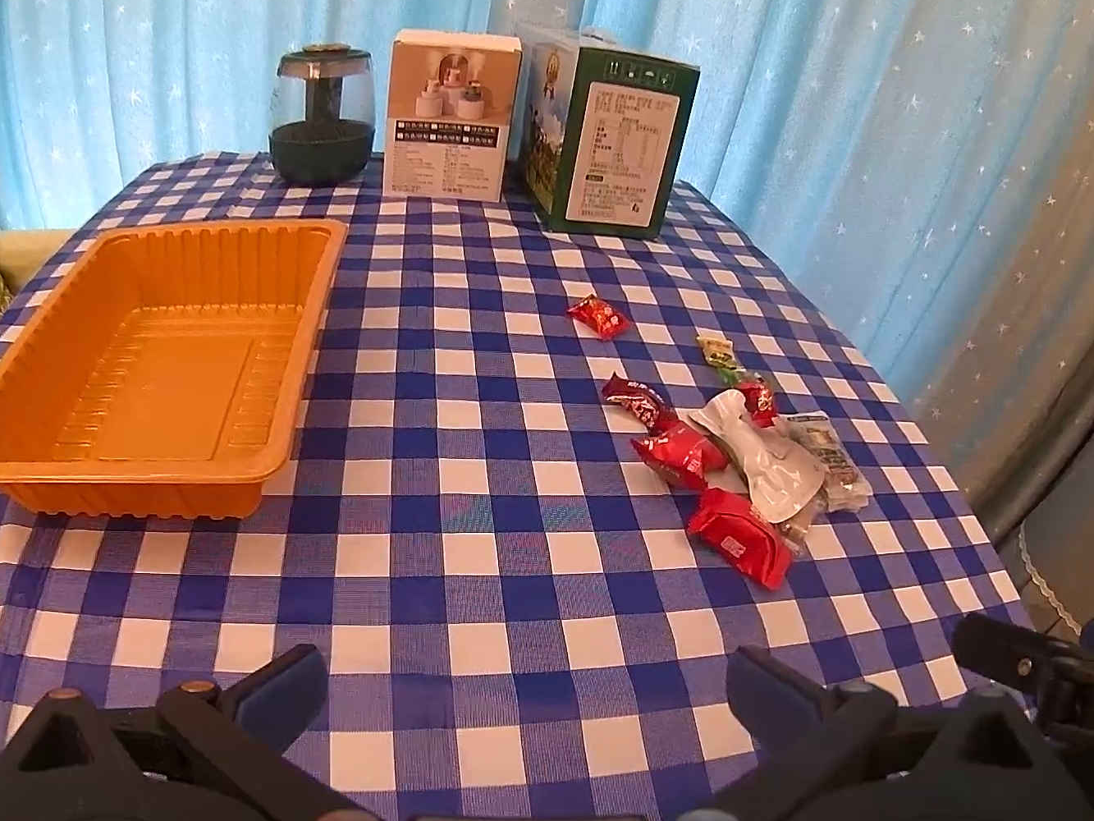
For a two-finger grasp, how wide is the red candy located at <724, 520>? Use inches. Something like 1.2 inches.
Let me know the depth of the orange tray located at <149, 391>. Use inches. Roughly 14.2 inches.
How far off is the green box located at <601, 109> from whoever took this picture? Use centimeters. 49.7 centimeters or so.
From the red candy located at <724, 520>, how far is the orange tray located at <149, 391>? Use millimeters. Estimated: 382 millimeters.
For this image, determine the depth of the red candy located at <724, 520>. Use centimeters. I'd estimate 33.4 centimeters.
